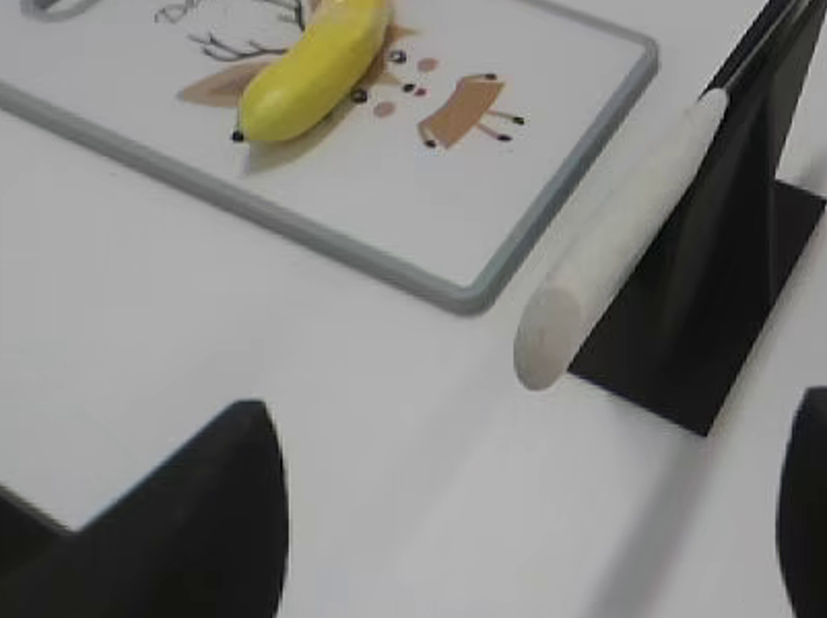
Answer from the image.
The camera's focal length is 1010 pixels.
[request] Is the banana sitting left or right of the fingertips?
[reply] left
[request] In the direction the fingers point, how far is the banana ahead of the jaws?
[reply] around 40 centimetres
